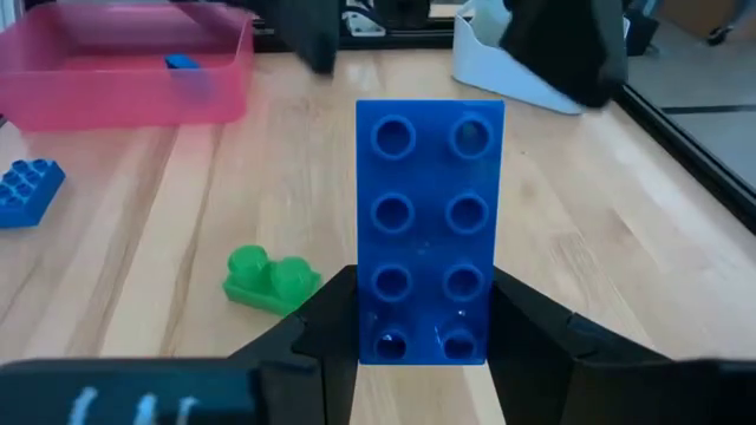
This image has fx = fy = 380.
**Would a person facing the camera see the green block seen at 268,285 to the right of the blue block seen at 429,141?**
Yes.

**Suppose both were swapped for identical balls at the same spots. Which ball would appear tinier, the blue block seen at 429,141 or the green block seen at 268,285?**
The green block.

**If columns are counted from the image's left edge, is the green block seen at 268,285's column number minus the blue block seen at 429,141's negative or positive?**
Negative.

